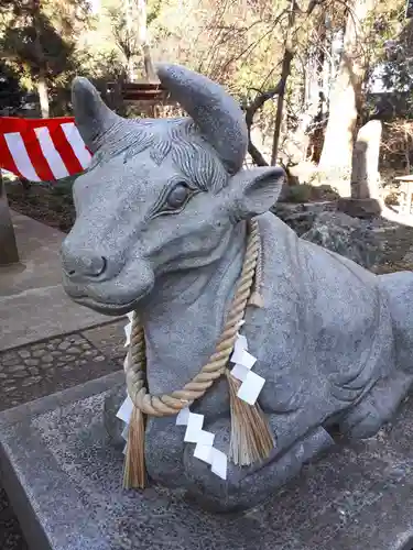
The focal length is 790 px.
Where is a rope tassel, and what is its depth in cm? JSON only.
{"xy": [247, 429], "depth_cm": 182.2}
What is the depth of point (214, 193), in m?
1.710
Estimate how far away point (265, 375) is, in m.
1.816
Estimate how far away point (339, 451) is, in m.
2.137
